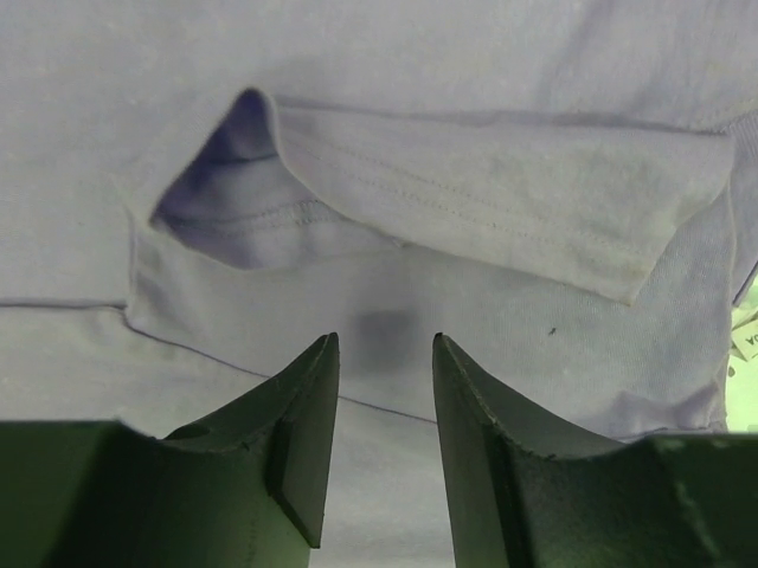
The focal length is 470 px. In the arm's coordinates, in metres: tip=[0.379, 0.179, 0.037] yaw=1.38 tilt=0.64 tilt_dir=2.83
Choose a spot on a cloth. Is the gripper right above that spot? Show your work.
Cloth: at (241, 180)
Going straight down, the gripper lands at: (378, 324)
Offset right in the image ≈ -0.046 m
Offset up in the image ≈ 0.052 m
Image right, in the arm's axes = (cos(yaw), sin(yaw)) = (cos(1.38), sin(1.38)) = (0.190, 0.982)
Image up, in the arm's axes = (-sin(yaw), cos(yaw)) = (-0.982, 0.190)
Move = offset right * image right + offset up * image up = -0.046 * (0.190, 0.982) + 0.052 * (-0.982, 0.190) = (-0.060, -0.035) m
Goal = tip + move = (0.379, 0.179) + (-0.060, -0.035) = (0.319, 0.144) m
Length of the move = sqrt((-0.060)^2 + (-0.035)^2) = 0.069 m
Lined up (within 0.02 m)? 0.069 >= 0.02, so no
